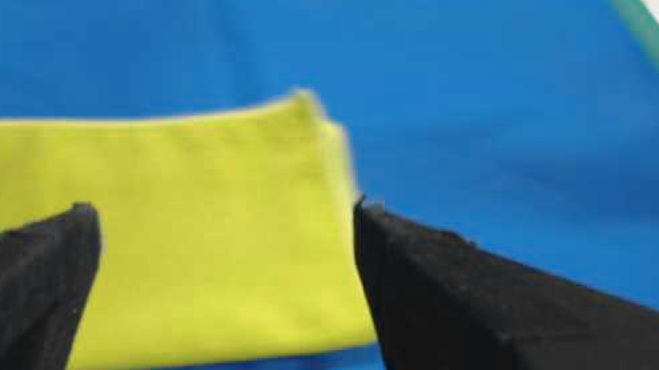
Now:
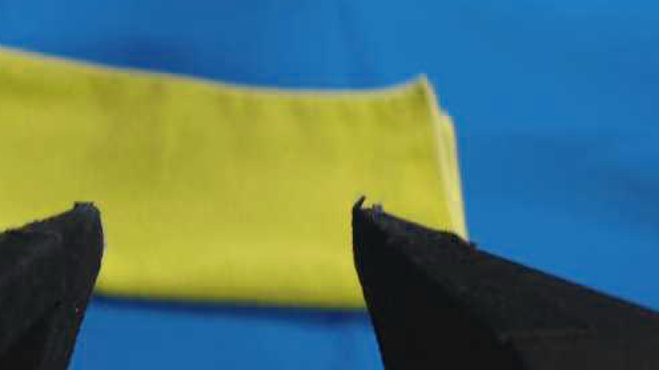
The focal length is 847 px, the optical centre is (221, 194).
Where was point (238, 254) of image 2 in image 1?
[133, 315]
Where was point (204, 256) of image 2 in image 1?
[97, 322]
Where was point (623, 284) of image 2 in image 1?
hidden
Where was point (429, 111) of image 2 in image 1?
[315, 122]
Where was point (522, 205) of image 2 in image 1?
[418, 212]
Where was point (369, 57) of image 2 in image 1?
[249, 65]
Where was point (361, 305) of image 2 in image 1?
[263, 351]
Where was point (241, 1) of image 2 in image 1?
[109, 18]
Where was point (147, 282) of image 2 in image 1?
hidden
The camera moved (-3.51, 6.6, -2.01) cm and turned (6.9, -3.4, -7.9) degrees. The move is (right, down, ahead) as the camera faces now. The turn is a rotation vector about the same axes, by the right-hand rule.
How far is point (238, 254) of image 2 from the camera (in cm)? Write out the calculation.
In image 1: (133, 315)
Lens distortion: small
Corrected for the turn = (133, 315) rotated by (-6.9, 3.4, 7.9) degrees = (159, 410)
Disparity in y = 410 - 254 = 156 px
Pixels from centre = 410 - 194 = 216 px
Depth = (focal length · move down - pixels from centre · move ahead) / disparity = (847 · 6.6 - 216 · (-2.01)) / 156 = (5590.2 - (-434.16)) / 156 = 6024.36 / 156 = 38.6 cm
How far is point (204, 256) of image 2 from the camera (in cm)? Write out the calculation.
In image 1: (97, 322)
Lens distortion: small
Corrected for the turn = (97, 322) rotated by (-6.9, 3.4, 7.9) degrees = (122, 412)
Disparity in y = 412 - 256 = 156 px
Pixels from centre = 412 - 194 = 218 px
Depth = (focal length · move down - pixels from centre · move ahead) / disparity = (847 · 6.6 - 218 · (-2.01)) / 156 = (5590.2 - (-438.18)) / 156 = 6028.38 / 156 = 38.6 cm
